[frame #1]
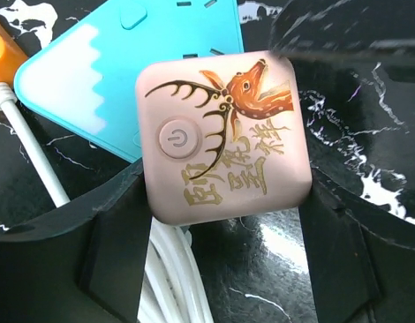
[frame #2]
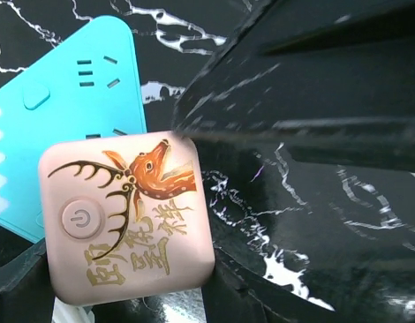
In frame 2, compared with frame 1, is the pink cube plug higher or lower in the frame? Lower.
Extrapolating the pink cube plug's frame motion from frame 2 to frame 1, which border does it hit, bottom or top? Top.
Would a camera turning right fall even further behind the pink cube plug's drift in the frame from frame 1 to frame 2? Yes.
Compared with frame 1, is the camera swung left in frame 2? No.
